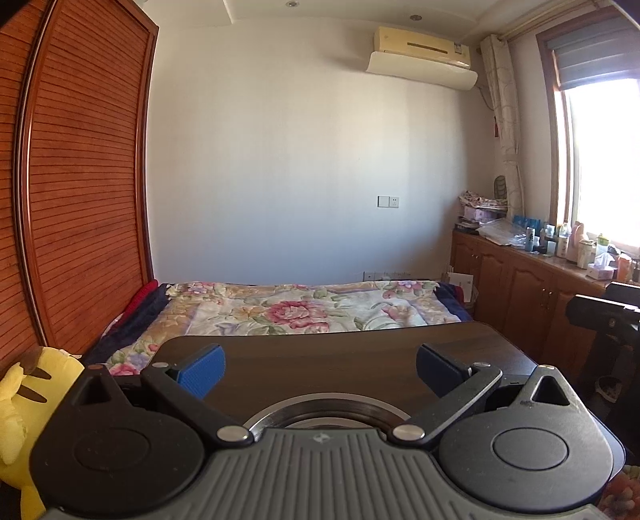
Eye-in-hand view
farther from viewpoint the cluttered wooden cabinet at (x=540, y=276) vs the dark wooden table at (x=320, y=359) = cluttered wooden cabinet
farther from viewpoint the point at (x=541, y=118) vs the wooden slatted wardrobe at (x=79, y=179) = point at (x=541, y=118)
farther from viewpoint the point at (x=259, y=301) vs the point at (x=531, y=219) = point at (x=531, y=219)
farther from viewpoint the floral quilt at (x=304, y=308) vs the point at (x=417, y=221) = point at (x=417, y=221)
